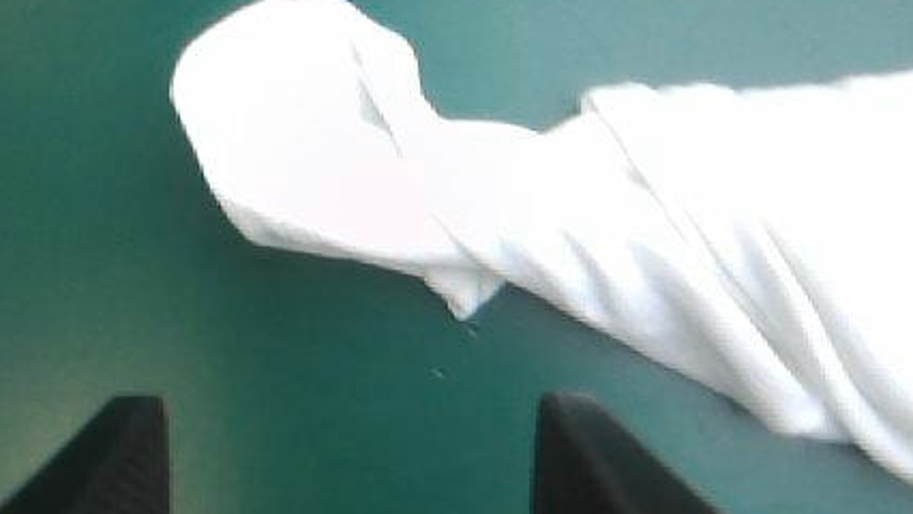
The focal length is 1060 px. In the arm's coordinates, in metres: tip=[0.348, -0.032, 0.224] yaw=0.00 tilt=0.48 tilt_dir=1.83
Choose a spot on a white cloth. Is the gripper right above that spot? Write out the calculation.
White cloth: at (819, 249)
Going straight down, the gripper lands at: (433, 373)
Error right in the image ≈ 0.088 m
Error up in the image ≈ 0.028 m
Image right, in the arm's axes = (cos(yaw), sin(yaw)) = (cos(0.00), sin(0.00)) = (1.000, 0.000)
Image up, in the arm's axes = (-sin(yaw), cos(yaw)) = (0.000, 1.000)
Move = error right · image right + error up · image up = 0.088 · (1.000, 0.000) + 0.028 · (0.000, 1.000) = (0.088, 0.028) m
New position = tip + move = (0.348, -0.032) + (0.088, 0.028) = (0.436, -0.004) m
Distance to move = √(0.088² + 0.028²) = 0.092 m
Lined up (within 0.02 m)? 0.092 ≥ 0.02, so no
